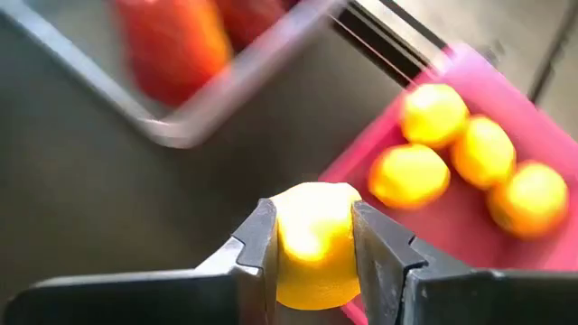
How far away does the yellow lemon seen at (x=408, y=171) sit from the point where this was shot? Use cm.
24.3 cm
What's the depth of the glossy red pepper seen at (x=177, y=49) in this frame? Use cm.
19.7 cm
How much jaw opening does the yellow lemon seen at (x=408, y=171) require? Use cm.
6.2 cm
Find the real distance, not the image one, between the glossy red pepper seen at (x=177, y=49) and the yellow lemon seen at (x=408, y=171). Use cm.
19.8 cm
